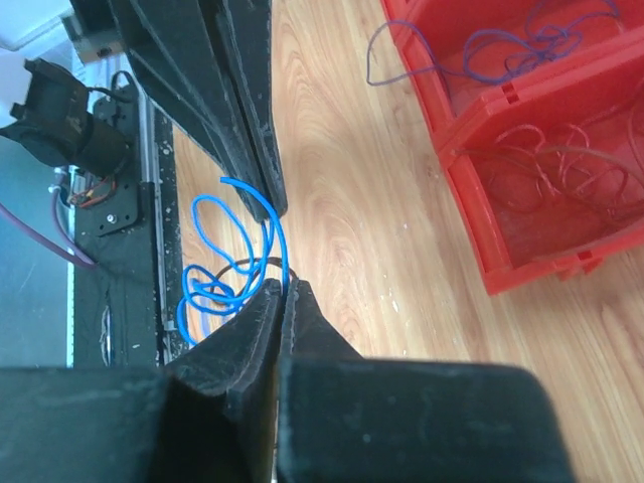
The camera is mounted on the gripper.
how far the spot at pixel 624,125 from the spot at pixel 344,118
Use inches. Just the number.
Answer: 9.0
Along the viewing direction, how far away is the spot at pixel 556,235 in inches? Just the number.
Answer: 13.2
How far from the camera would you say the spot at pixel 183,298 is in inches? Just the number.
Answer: 17.6
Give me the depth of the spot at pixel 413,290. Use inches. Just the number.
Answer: 14.5
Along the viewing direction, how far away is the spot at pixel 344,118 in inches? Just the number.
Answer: 17.0
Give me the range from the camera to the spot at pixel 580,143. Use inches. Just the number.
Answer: 13.3
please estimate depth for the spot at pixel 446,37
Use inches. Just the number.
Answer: 15.4
